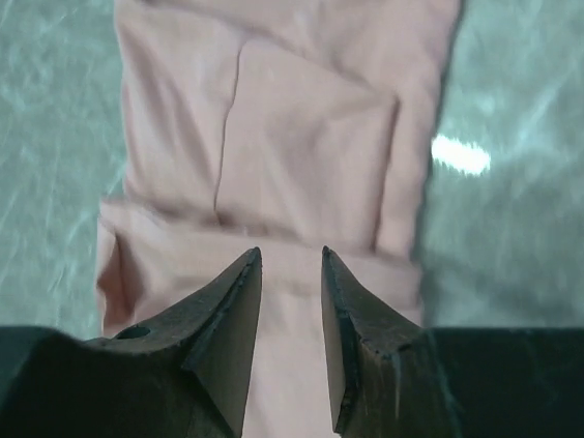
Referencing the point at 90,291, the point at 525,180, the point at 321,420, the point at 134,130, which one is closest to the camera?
the point at 525,180

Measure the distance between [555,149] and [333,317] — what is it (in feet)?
0.461

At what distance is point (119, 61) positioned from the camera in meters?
0.310

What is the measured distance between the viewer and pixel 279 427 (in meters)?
0.228

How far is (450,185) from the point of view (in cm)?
19.1

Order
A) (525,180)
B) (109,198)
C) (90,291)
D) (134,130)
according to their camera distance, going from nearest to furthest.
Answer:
(525,180) < (134,130) < (109,198) < (90,291)

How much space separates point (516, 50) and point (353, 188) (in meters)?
0.098

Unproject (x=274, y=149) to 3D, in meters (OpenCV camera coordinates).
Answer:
(-0.010, -0.041, 0.239)

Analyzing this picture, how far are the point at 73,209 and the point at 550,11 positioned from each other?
360 millimetres

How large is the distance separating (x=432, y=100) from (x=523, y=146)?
0.046m

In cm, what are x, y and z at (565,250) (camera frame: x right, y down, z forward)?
(11.7, 1.3, 16.9)

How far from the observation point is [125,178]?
306 mm

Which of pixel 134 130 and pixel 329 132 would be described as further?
pixel 134 130

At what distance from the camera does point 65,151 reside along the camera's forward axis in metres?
0.352

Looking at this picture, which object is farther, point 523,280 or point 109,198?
point 109,198

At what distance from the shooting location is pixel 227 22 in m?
0.253

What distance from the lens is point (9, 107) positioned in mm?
397

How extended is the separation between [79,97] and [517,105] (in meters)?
0.325

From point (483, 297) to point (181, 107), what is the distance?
0.709ft

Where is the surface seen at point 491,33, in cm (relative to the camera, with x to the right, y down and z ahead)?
(9.0, -8.4, 17.8)

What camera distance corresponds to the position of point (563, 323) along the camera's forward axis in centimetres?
17.1

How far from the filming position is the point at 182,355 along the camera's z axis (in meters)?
0.060
